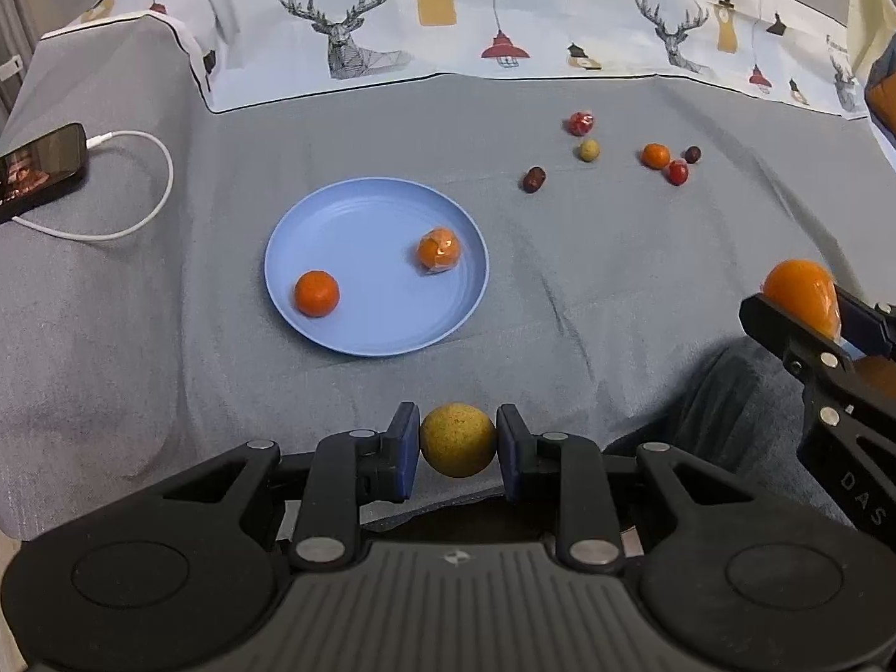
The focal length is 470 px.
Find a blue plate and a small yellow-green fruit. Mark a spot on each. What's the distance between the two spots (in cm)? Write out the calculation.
Blue plate: at (360, 229), depth ≈ 44.4 cm
Small yellow-green fruit: at (458, 433), depth ≈ 12.6 cm
Difference in the image plane ≈ 14.5 cm
Depth difference = 44.4 − 12.6 = 31.8 cm
Distance = √(difference in the image plane² + depth difference²) = √(14.5² + 31.8²) = 34.9 cm
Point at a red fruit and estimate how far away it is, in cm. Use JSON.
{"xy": [677, 170], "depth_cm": 55.1}
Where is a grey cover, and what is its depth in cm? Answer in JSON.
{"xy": [124, 362], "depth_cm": 25.6}
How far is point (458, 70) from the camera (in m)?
0.635
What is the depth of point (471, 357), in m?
0.393
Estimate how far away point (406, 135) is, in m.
0.542
